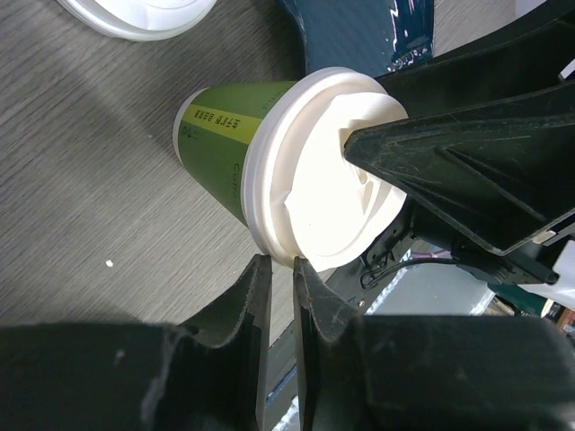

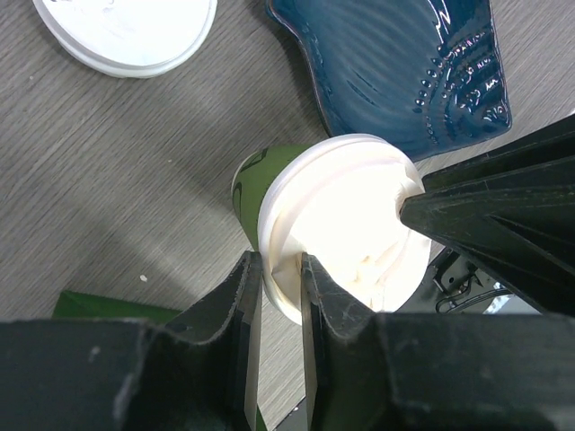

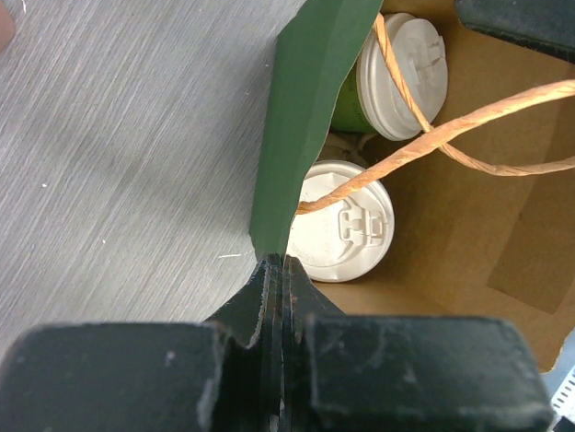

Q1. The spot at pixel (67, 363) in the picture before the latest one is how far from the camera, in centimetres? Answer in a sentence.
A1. That's 3.2 cm.

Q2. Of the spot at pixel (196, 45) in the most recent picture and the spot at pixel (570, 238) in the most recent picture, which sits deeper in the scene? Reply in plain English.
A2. Farther: the spot at pixel (196, 45) in the most recent picture

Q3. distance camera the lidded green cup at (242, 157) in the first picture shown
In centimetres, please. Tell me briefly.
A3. Close to 14.0 cm.

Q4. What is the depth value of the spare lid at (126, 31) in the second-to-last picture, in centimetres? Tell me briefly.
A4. Estimated at 17.3 cm.

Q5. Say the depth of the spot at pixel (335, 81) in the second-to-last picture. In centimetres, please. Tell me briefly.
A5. Approximately 22.6 cm.

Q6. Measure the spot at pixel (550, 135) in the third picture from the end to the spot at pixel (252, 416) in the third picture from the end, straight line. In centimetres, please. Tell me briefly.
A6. Somewhere around 13.0 cm.

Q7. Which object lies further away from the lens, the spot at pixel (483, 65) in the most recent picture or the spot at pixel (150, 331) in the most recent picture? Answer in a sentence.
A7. The spot at pixel (483, 65) in the most recent picture lies farther out.

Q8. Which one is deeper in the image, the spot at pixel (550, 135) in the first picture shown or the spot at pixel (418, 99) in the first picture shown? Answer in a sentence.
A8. The spot at pixel (418, 99) in the first picture shown is more distant.

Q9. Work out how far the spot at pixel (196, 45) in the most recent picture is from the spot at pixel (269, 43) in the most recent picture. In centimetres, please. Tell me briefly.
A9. Close to 7.1 cm.

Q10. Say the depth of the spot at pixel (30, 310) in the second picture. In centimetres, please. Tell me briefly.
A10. 21.8 cm or so.

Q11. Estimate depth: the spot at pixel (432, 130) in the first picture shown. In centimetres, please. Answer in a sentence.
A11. Its depth is about 13.0 cm.

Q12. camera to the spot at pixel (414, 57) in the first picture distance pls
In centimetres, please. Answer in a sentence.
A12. It's 29.8 cm away.

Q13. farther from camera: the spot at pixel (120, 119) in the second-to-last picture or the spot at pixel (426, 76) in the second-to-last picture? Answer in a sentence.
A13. That's the spot at pixel (426, 76) in the second-to-last picture.

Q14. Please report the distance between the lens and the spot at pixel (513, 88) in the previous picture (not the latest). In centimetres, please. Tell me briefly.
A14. 31.4 cm.

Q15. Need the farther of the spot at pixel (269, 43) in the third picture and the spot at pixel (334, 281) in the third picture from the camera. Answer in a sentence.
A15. I think the spot at pixel (269, 43) in the third picture.

